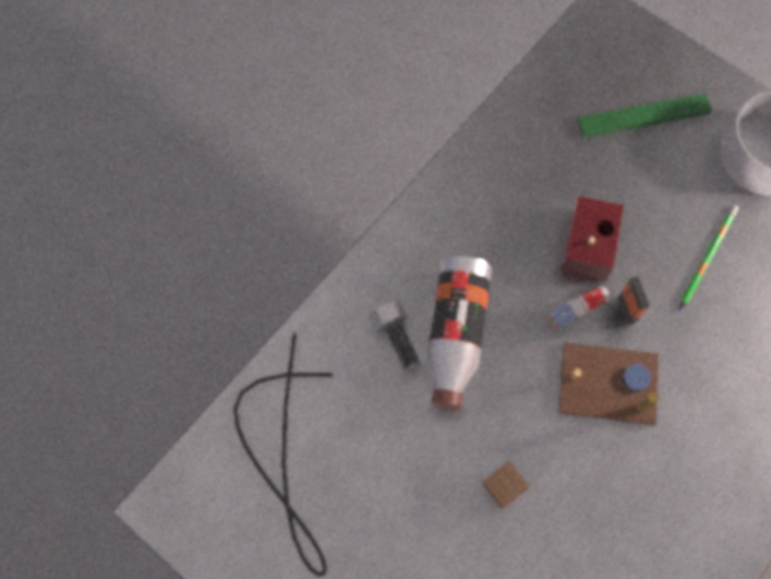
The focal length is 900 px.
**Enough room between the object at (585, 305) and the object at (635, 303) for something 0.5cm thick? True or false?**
True

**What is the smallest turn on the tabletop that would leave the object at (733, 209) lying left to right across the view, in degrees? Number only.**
57

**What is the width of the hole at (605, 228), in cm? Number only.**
1.9

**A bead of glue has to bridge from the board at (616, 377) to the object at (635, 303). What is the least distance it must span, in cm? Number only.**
2.7

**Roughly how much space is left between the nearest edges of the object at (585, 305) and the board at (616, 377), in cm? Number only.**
1.5

